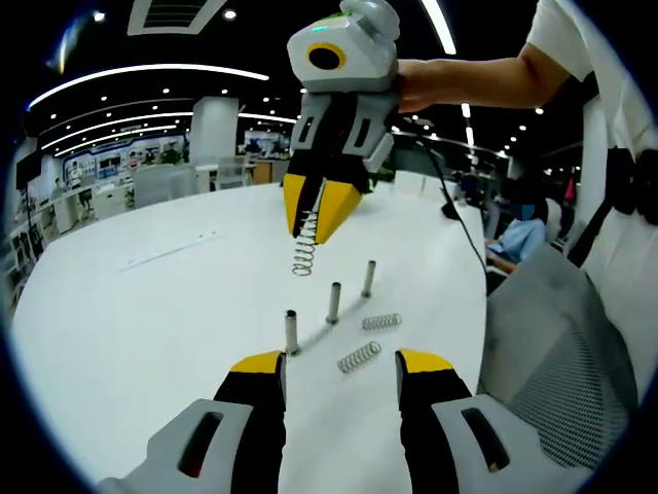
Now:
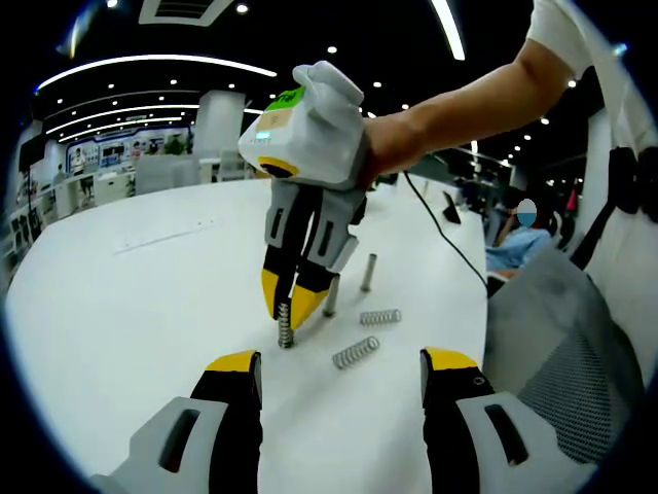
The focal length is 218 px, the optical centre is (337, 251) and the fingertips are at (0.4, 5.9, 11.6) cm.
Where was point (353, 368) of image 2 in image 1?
[357, 372]
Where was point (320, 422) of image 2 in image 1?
[327, 424]
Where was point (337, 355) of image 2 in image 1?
[341, 361]
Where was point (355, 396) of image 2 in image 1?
[359, 399]
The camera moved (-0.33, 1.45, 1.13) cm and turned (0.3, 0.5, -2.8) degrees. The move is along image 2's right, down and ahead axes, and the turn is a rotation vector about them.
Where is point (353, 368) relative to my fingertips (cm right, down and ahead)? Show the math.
Same point in image 1: (357, 372)
Lens distortion: too large to triangulate
Depth by eye ≈ 19.6 cm
Right of the camera ≈ 1.7 cm
Down from the camera ≈ 11.7 cm
Offset = (right, down, depth) − fingertips = (1.7, 11.7, 19.6) − (0.4, 5.9, 11.6) = (1.3, 5.8, 8.0) cm
Between the fingers? no
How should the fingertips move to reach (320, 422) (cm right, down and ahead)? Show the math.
Same point in image 1: (327, 424)
Lens distortion: too large to triangulate
Depth by eye ≈ 13.7 cm
Right of the camera ≈ -1.4 cm
Down from the camera ≈ 13.9 cm
Offset = (right, down, depth) − fingertips = (-1.4, 13.9, 13.7) − (0.4, 5.9, 11.6) = (-1.8, 8.0, 2.1) cm
Between the fingers? no
